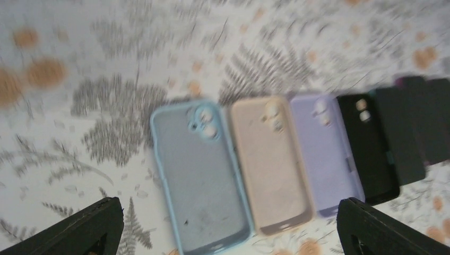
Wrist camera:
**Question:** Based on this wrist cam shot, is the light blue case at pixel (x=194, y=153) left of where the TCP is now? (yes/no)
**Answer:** Yes.

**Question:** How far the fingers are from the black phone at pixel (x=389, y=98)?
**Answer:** 0.369 m.

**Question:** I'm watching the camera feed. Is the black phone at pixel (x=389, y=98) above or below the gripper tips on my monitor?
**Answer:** Above.

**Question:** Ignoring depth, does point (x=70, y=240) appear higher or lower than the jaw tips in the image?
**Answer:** Lower.

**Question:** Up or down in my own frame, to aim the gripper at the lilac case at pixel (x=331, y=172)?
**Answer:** Down.

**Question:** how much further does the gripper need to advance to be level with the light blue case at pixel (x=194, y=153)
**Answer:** 0.136 m.

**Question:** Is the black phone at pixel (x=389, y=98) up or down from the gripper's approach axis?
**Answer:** Down.

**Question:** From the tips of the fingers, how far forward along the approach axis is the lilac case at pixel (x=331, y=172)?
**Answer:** 0.169 m.

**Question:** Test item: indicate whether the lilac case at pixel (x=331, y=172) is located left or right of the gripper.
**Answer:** Right.

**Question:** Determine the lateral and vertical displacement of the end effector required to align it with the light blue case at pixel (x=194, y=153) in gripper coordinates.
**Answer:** 0.037 m to the left / 0.057 m down.

